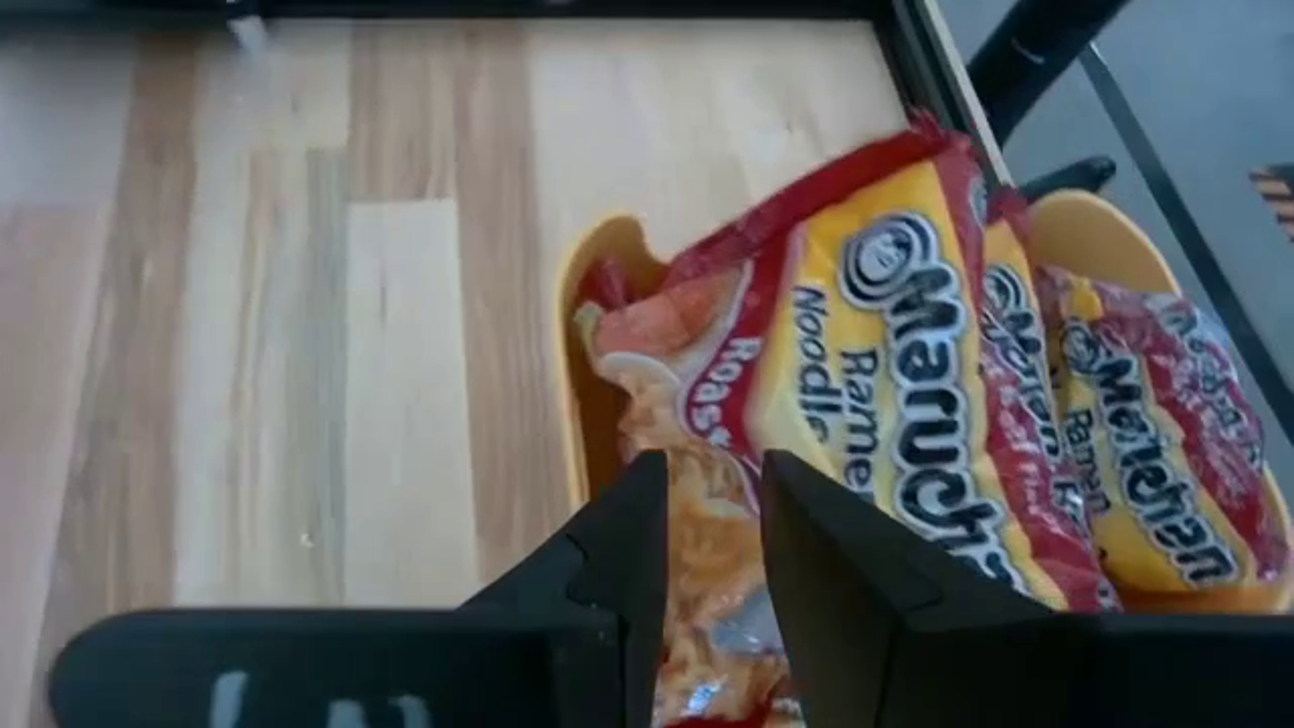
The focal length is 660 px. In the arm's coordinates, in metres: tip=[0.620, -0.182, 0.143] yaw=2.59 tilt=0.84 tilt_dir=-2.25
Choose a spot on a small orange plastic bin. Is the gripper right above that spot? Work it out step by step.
Small orange plastic bin: at (581, 365)
Where the gripper would land: (679, 530)
Gap right in the image ≈ -0.024 m
Gap up in the image ≈ 0.048 m
Image right, in the arm's axes = (cos(yaw), sin(yaw)) = (cos(2.59), sin(2.59)) = (-0.852, 0.524)
Image up, in the arm's axes = (-sin(yaw), cos(yaw)) = (-0.524, -0.852)
Move = gap right × image right + gap up × image up = -0.024 × (-0.852, 0.524) + 0.048 × (-0.524, -0.852) = (-0.005, -0.053) m
New position = tip + move = (0.620, -0.182) + (-0.005, -0.053) = (0.615, -0.235) m
Distance to move = √((-0.005)² + (-0.053)²) = 0.053 m
Lined up (within 0.02 m)? 0.053 ≥ 0.02, so no
